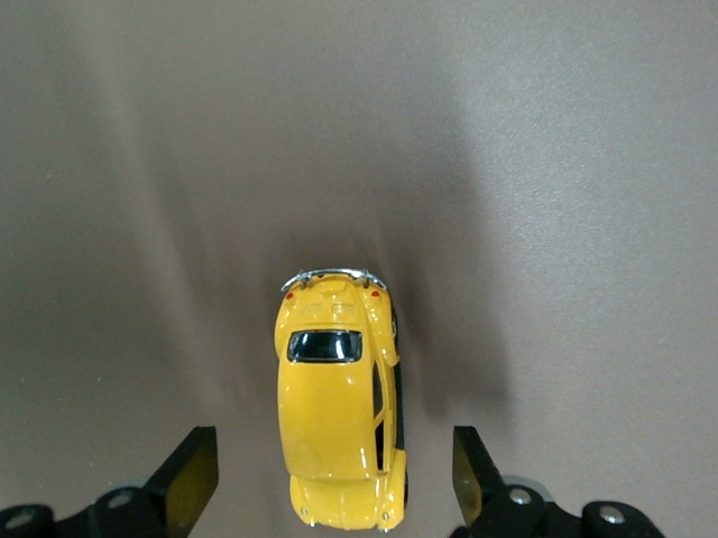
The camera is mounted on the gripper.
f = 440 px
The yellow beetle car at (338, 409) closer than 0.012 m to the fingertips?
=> no
